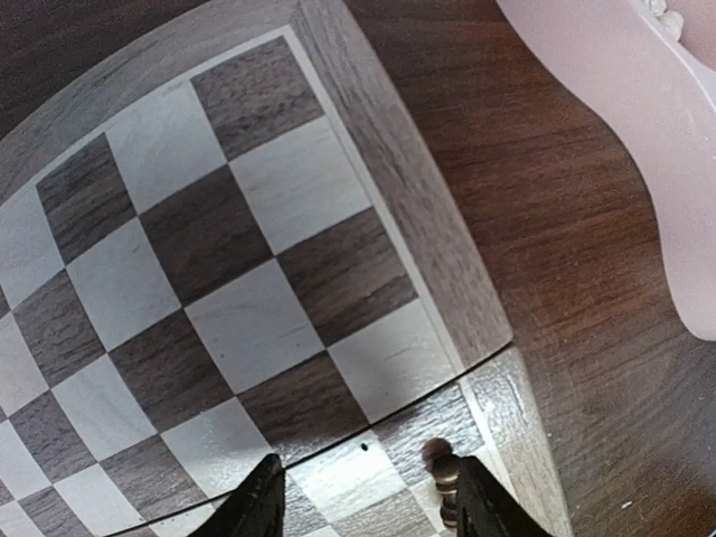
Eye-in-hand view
> So is the dark pawn at pixel (441, 461) further from the camera than 300 millimeters, would you say?
no
> So is the board at pixel (224, 257) further from the camera than 200 millimeters, would you say?
no
> So is pixel (278, 301) further from the camera than 81 millimeters, would you say?
yes
> So is pixel (309, 214) further from the camera than 50 millimeters, would you say?
yes
> So is pixel (128, 383) further from the camera than 44 millimeters, would you say?
yes
> So is pixel (432, 62) further from the camera than 99 millimeters, would you say?
yes
> Depth of pixel (145, 200) from the viewer?
93 millimeters
> Any idea how far the board at pixel (224, 257) is from the dark pawn at pixel (441, 461)?
94 millimeters
